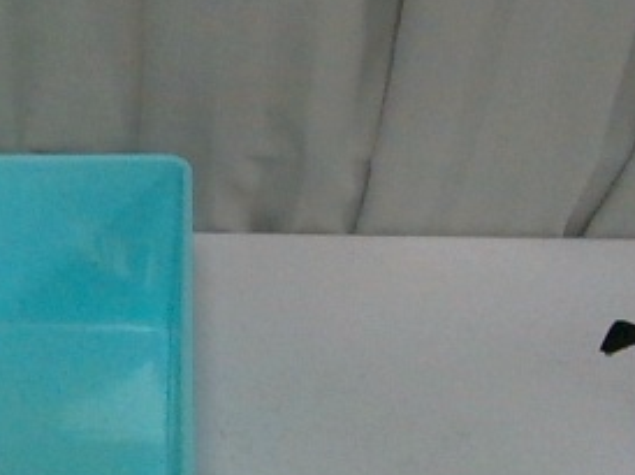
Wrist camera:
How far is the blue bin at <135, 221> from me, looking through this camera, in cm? 45.8
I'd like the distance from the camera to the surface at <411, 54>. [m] 0.501
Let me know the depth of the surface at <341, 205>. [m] 0.574
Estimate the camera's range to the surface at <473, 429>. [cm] 46.7
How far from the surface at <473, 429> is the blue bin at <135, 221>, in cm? 19.3
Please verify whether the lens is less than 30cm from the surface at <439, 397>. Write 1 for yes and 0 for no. 0
